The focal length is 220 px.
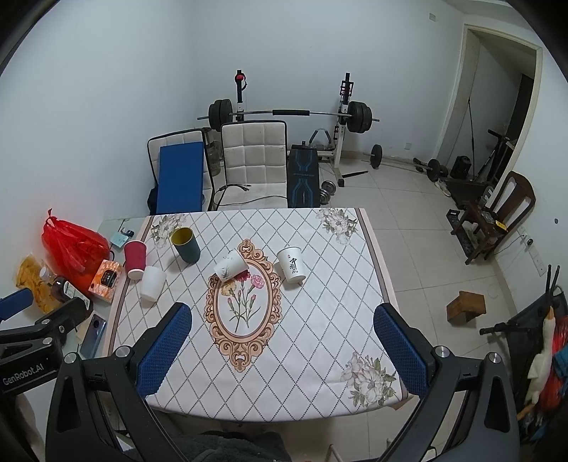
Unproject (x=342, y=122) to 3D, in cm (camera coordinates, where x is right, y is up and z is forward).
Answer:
(58.3, 112.7, 184.5)

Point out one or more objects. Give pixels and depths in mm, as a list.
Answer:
- white printed cup (230, 265): 573 mm
- plain white cup (152, 283): 530 mm
- red cup (135, 259): 570 mm

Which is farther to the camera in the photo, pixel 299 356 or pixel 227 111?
pixel 227 111

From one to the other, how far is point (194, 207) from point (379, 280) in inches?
39.20

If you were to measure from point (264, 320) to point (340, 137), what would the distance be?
2009mm

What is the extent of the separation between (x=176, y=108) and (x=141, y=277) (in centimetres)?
148.9

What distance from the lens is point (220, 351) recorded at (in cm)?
46.8

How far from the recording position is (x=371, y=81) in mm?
1698

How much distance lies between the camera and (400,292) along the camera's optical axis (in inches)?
51.94

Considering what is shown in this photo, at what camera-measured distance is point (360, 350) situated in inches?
18.45

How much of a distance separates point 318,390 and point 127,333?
539mm

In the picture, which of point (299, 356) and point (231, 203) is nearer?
point (299, 356)

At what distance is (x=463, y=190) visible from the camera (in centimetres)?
208.5

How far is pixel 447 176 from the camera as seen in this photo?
2.272m

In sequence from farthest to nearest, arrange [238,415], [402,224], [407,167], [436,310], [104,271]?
1. [407,167]
2. [402,224]
3. [436,310]
4. [104,271]
5. [238,415]

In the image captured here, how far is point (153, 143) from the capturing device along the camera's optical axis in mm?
1086

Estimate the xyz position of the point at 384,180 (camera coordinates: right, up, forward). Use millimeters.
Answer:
(1137, 646, 2184)

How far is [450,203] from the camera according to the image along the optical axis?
6.540ft
